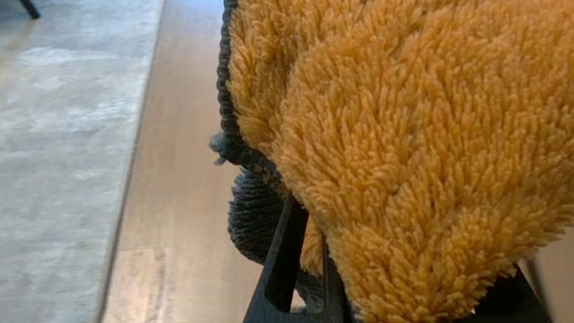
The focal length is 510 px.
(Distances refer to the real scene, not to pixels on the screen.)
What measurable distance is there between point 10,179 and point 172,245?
0.463 meters

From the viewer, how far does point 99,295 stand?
108.8cm

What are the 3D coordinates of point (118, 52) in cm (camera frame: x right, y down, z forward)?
(-49.6, -32.4, 153.9)

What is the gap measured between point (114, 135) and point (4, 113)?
1.074ft

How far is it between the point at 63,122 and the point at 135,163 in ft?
0.843

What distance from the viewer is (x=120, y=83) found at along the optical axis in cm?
145.8

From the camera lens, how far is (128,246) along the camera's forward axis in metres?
1.159

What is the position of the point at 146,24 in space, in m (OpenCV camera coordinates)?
(-0.434, -0.424, 1.605)

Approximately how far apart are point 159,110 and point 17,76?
1.463 feet

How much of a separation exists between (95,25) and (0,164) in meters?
0.539

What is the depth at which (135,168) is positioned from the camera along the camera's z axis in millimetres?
1284

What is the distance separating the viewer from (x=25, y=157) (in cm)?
132.5

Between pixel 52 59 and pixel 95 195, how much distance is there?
1.733 feet

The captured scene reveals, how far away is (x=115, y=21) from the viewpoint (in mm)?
1623

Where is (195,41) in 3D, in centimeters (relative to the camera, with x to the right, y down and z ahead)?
(-27.4, -36.0, 154.7)

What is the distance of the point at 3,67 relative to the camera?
5.022 feet

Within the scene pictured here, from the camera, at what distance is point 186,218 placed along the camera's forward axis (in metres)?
1.192

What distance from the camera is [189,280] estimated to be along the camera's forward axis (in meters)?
1.099
